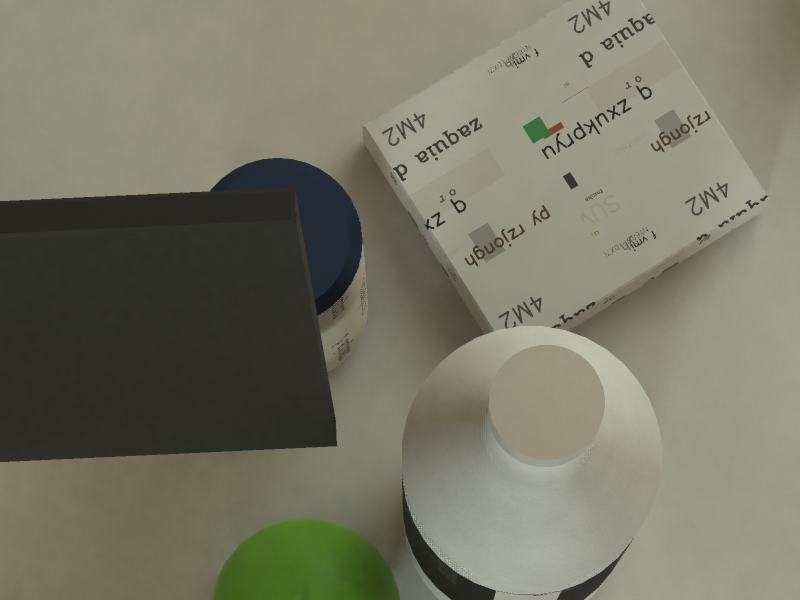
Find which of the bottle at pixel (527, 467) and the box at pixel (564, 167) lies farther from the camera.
the box

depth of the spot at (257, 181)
106.7 centimeters

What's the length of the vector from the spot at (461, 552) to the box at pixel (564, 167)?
22.3 centimeters

